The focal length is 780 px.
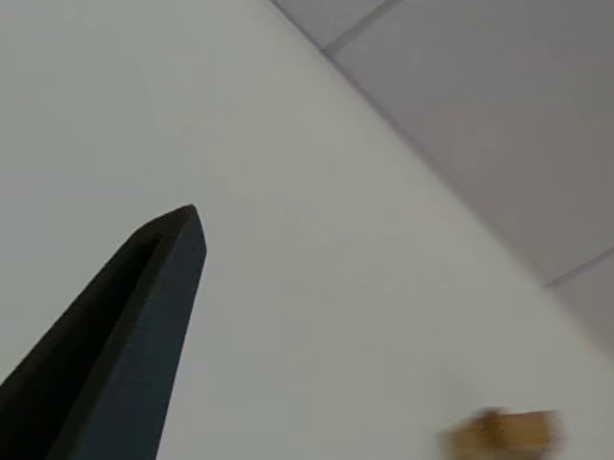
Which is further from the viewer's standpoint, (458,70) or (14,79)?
(458,70)

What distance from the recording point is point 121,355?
0.094 metres

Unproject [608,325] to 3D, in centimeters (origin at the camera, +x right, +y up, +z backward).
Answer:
(39.0, -12.3, -95.0)

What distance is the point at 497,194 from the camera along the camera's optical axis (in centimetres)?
84.0

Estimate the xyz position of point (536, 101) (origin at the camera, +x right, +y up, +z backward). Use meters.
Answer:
(0.232, 0.131, -0.762)

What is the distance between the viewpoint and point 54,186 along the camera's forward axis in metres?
0.395

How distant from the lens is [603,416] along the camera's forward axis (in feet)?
2.656

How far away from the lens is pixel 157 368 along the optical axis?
0.349 ft

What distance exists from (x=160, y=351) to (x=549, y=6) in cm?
67.8

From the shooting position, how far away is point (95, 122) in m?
0.442

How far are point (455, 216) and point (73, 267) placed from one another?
48.0 centimetres

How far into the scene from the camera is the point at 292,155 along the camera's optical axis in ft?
1.931

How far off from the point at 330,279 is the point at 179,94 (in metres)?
0.155

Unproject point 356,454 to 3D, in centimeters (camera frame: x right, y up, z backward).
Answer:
(3.0, -13.1, -44.8)

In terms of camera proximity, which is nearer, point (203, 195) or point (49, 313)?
point (49, 313)

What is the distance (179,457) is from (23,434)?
280mm

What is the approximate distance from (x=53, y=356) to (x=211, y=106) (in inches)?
18.05

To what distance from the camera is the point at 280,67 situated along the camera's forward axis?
0.659 meters

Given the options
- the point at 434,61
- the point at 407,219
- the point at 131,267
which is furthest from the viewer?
the point at 434,61

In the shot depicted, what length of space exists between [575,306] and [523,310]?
17.8cm

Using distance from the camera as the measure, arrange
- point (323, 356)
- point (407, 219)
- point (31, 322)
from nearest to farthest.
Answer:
point (31, 322) → point (323, 356) → point (407, 219)

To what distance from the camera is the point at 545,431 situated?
1.712ft

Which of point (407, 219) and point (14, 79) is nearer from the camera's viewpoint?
point (14, 79)
